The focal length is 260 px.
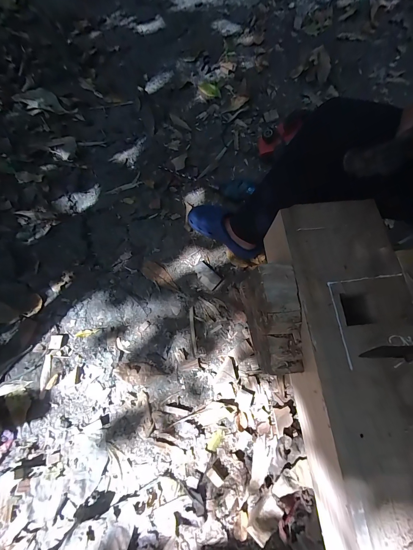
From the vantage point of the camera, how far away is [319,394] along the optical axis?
1.207 ft

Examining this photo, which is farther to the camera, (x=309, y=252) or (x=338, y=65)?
(x=338, y=65)

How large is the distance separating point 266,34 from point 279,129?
2.119ft

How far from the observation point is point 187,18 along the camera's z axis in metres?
1.188

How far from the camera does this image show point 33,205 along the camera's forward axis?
90.4 cm

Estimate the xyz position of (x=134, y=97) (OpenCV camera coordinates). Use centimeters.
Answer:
(-29.2, -72.1, 106.0)

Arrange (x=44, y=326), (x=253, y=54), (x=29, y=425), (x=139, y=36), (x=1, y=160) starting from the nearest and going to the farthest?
(x=29, y=425) → (x=44, y=326) → (x=1, y=160) → (x=253, y=54) → (x=139, y=36)

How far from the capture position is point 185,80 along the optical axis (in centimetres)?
108.2

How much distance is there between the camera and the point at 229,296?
0.806m

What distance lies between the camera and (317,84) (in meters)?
1.050

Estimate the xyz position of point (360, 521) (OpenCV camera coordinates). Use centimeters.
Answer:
(18.3, 29.3, 31.0)

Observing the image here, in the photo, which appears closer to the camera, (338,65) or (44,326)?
(44,326)

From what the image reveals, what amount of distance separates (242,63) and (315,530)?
1564 mm

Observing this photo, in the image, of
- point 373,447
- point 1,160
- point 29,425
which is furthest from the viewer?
point 1,160

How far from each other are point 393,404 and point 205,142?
3.144 feet

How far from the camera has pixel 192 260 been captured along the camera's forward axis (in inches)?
33.28

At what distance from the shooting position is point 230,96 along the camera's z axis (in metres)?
1.055

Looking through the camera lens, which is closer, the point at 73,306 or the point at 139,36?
the point at 73,306

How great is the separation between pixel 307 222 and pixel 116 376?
0.627 metres

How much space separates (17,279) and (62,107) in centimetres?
72.6

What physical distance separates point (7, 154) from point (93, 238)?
49.5cm

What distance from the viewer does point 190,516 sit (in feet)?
2.034

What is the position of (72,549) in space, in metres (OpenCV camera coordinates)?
(-0.304, 0.626, 0.595)
